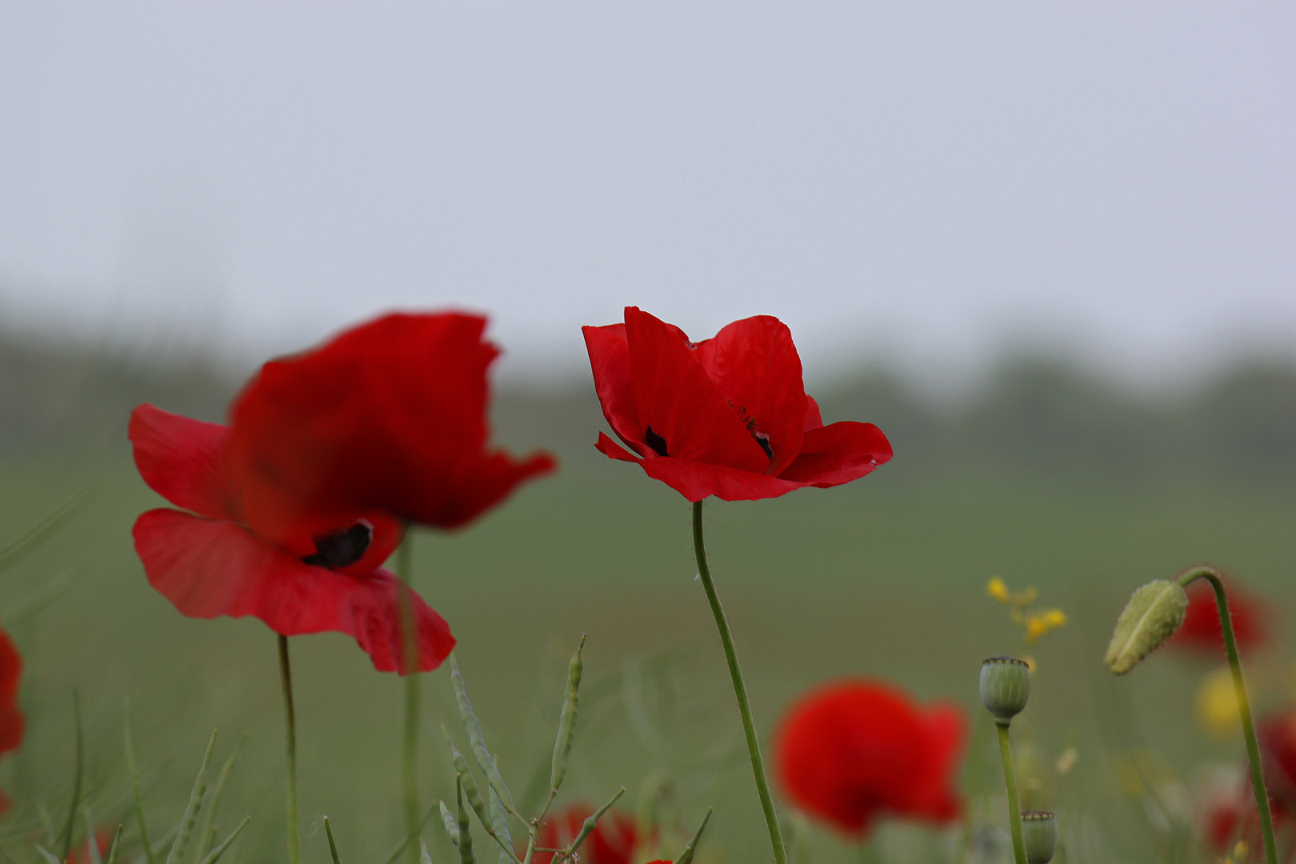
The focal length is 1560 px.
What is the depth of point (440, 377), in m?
0.28
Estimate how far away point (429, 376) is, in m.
0.28
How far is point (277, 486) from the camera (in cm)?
28.8
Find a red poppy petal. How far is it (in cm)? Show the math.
Pixel: (279, 587)
Opposite edges: (136, 541), (453, 646)
Apparent span = √((453 - 136)² + (646 - 541)²) = 334 px
Physical span ≈ 6.3 cm
Depth = focal length · physical span / apparent span = 1560 · 6.3 / 334 = 29.4 cm
